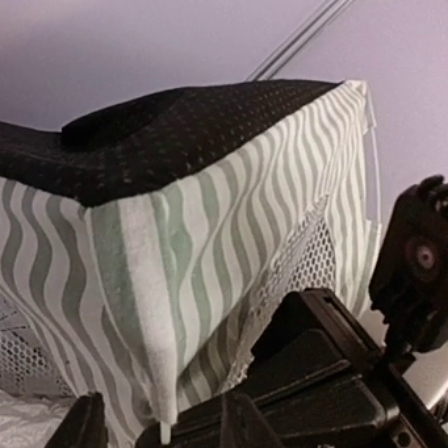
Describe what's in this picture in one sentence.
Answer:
A black robotic gripper is close to a green-and-white wavy-striped fabric container with mesh panels and a dark dotted top, against a pale purplish background.
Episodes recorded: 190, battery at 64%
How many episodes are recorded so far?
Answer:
190 episodes
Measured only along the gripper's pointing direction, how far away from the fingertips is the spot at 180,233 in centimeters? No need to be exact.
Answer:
5 centimetres
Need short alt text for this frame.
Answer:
Gripper beside a striped fabric container
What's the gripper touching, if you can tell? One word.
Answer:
Fabric
